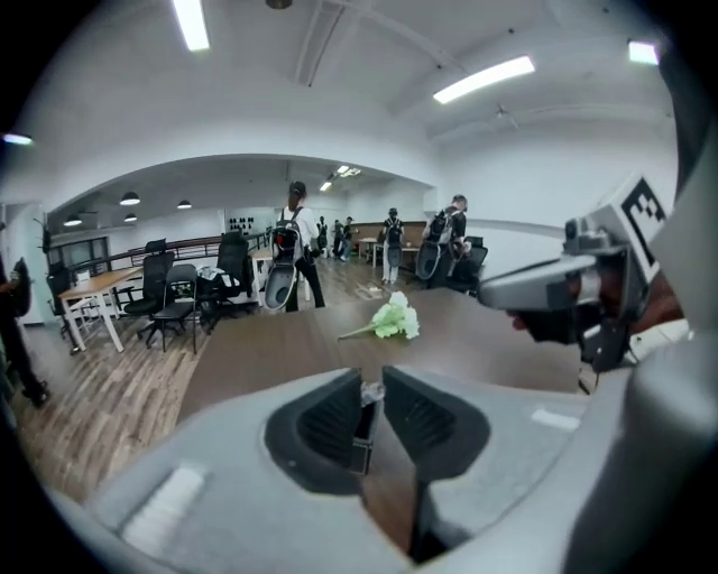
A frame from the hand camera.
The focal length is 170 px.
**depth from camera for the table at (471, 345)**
0.52 meters

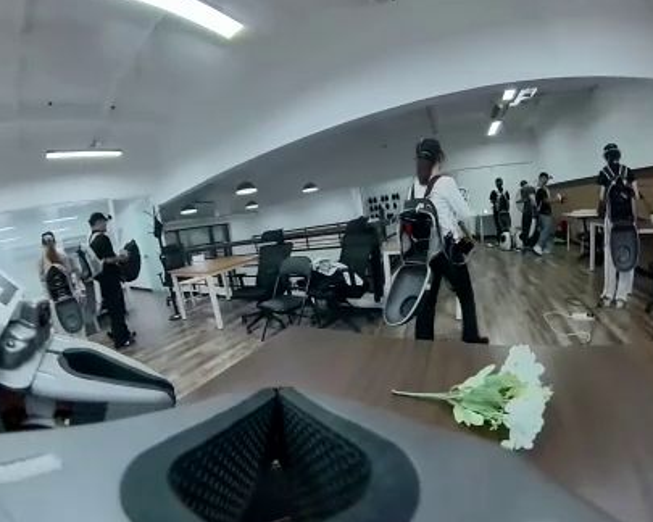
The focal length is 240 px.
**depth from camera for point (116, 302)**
2.47 meters

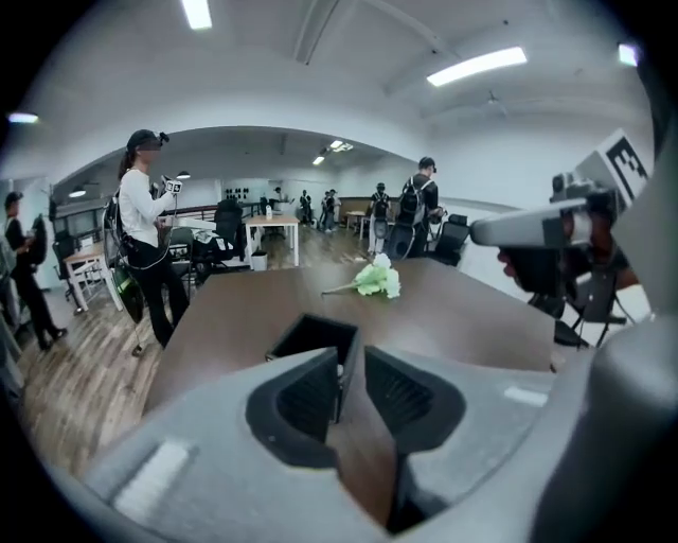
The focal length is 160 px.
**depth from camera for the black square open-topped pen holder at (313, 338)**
0.27 meters

